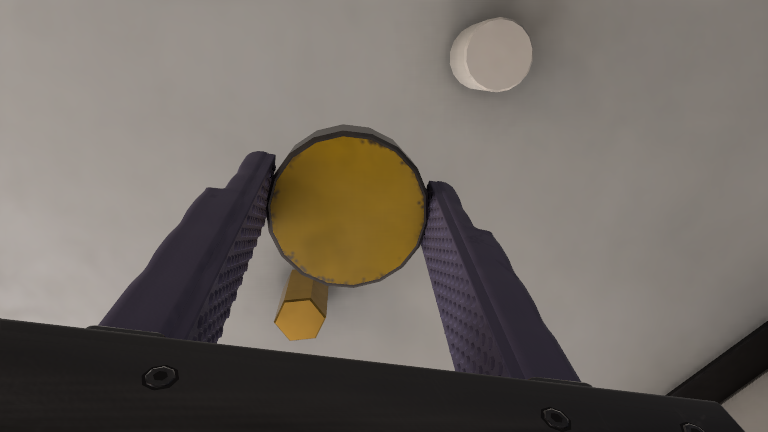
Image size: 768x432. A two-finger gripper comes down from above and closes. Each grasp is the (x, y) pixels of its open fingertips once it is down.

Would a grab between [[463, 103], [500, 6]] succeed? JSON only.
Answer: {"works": true}

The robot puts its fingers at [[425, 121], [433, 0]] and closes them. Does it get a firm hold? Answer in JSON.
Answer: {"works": false, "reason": "slips"}

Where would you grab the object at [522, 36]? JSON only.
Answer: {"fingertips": [[482, 2], [486, 107]]}

